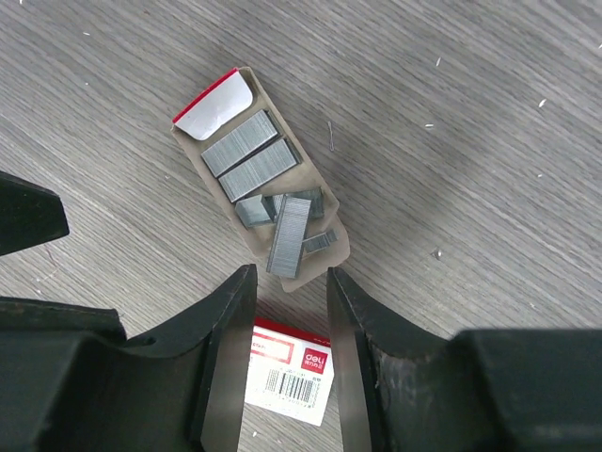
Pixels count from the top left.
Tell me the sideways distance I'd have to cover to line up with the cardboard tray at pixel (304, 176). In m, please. Something like 0.006 m right.
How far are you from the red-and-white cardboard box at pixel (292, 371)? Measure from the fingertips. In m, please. Looks like 0.046 m.
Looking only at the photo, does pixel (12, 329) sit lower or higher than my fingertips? Pixel (12, 329) is lower in the photo.
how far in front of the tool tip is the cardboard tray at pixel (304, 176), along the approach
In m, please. 0.040 m.
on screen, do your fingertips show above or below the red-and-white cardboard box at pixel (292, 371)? In the frame, the fingertips are above the red-and-white cardboard box at pixel (292, 371).
